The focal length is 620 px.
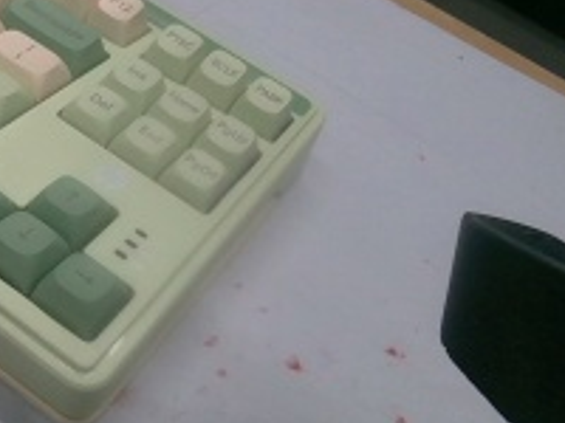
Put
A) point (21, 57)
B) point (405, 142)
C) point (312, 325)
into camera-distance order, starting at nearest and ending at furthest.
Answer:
point (21, 57), point (312, 325), point (405, 142)

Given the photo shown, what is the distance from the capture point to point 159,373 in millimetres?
168

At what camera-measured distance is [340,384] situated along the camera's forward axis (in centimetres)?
19.6

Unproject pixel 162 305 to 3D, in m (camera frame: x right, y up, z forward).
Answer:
(-0.032, -0.025, 0.158)

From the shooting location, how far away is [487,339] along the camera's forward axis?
9.5 cm

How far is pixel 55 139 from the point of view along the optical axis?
178 millimetres

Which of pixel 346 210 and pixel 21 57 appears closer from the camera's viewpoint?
pixel 21 57

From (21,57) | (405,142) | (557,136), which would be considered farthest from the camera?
(557,136)

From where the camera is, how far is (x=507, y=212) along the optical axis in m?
0.313

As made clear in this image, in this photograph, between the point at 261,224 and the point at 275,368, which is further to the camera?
the point at 261,224

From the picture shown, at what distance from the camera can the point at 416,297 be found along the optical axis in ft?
0.794

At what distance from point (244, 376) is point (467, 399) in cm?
8.2

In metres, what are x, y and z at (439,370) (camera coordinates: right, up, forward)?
(0.052, -0.055, 0.220)

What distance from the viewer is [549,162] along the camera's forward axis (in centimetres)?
36.7

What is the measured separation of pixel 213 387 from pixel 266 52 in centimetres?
20.1

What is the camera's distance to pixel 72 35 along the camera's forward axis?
0.661 ft

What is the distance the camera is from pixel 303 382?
19.0 cm

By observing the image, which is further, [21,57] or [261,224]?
[261,224]

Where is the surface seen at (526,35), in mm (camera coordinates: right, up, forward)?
(567, 419, 1605)

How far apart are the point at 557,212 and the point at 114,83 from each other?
0.238 metres

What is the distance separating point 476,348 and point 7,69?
161 millimetres

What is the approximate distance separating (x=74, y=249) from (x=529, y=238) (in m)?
0.108

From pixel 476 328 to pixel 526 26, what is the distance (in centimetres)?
165.6
